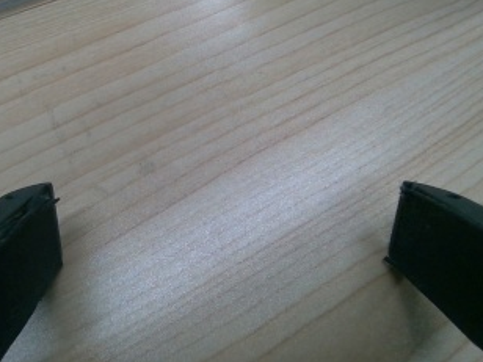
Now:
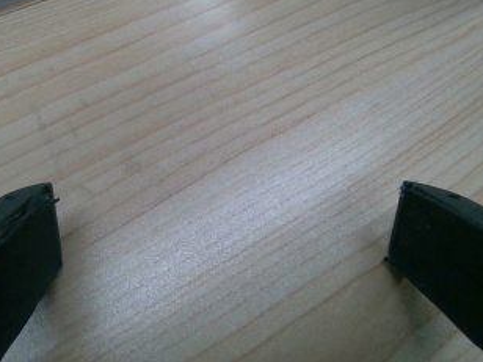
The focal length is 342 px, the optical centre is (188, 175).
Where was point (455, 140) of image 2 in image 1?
[470, 143]
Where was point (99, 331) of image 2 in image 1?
[114, 331]
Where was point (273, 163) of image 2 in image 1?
[287, 165]
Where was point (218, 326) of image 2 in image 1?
[233, 327]
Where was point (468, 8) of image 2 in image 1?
[482, 10]
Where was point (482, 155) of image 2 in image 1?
out of view
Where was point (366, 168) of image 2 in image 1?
[380, 170]
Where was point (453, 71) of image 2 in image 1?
[468, 73]
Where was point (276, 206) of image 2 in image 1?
[291, 207]
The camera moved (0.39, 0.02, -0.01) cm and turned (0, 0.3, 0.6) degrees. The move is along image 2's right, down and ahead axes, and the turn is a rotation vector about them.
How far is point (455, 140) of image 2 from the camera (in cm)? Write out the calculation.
In image 1: (470, 143)
Lens distortion: small
Corrected for the turn = (470, 143) rotated by (0, -0.3, -0.6) degrees = (467, 140)
Parallax in x = 467 − 455 = 12 px
Pixels from centre = 467 − 188 = 279 px
Depth = (focal length × move right − pixels from centre × move ahead) / parallax = (342 × 0.39 − 279 × (-0.01)) / 12 = (133.38 − (-2.79)) / 12 = 136.17 / 12 = 11.3 cm
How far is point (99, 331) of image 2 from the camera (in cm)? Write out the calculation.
In image 1: (114, 331)
Lens distortion: small
Corrected for the turn = (114, 331) rotated by (0, -0.3, -0.6) degrees = (114, 332)
Parallax in x = 114 − 99 = 15 px
Pixels from centre = 114 − 188 = -74 px
Depth = (focal length × move right − pixels from centre × move ahead) / parallax = (342 × 0.39 − (-74) × (-0.01)) / 15 = (133.38 − 0.74) / 15 = 132.64 / 15 = 8.8 cm
